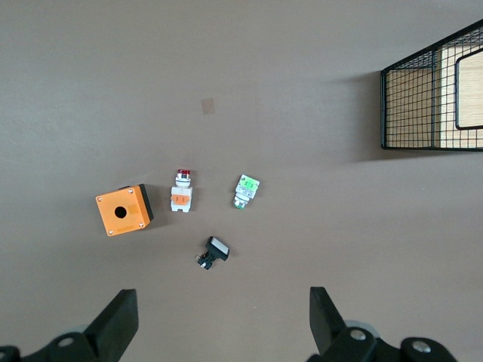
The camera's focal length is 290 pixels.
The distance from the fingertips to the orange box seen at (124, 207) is 414 millimetres.
